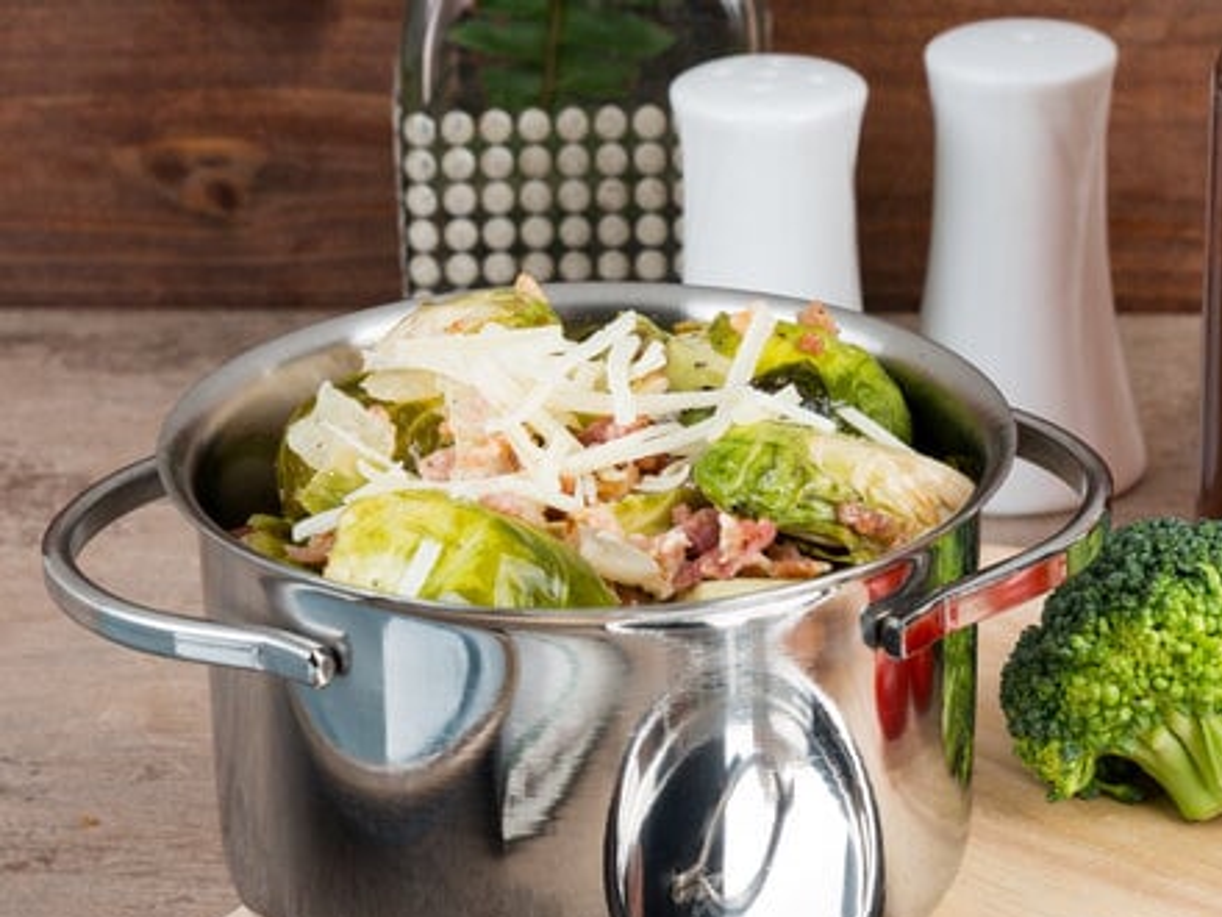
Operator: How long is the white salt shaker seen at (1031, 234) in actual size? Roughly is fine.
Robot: 85 millimetres
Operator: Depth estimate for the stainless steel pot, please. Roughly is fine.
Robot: 554 millimetres
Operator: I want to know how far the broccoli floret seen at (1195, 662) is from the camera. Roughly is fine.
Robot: 631 millimetres
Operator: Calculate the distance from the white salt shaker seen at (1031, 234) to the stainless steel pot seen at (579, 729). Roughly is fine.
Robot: 236 millimetres
